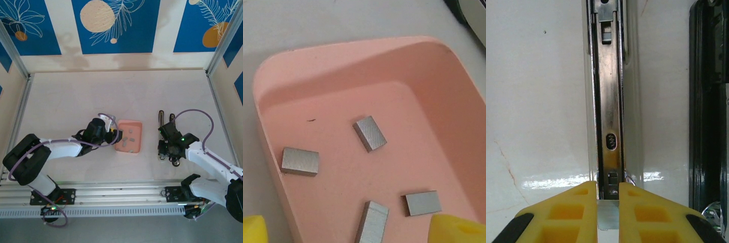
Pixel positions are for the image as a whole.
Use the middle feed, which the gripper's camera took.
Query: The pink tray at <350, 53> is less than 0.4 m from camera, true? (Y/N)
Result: Y
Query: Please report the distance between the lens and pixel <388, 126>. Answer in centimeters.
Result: 19.7 cm
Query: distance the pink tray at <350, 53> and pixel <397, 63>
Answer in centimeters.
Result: 4.4 cm
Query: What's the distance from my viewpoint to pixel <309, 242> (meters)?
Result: 0.147 m
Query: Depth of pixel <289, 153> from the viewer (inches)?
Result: 6.1 in
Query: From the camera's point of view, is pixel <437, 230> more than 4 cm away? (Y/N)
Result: Y
